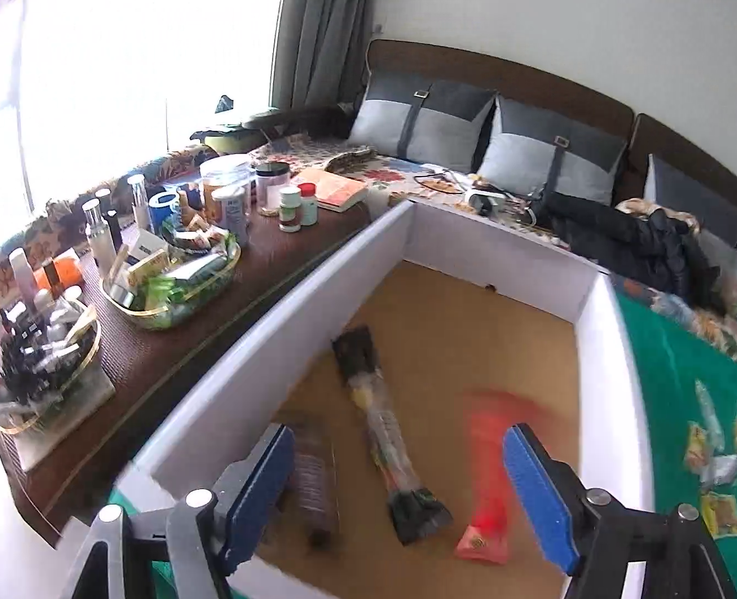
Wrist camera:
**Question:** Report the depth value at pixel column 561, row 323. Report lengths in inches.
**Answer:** 17.8 in

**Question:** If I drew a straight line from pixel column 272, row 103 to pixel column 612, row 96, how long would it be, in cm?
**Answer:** 153.1 cm

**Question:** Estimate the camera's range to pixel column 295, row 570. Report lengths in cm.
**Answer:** 17.9 cm

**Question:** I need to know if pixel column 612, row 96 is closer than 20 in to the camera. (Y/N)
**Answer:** N

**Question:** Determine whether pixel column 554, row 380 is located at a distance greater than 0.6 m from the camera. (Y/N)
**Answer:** N

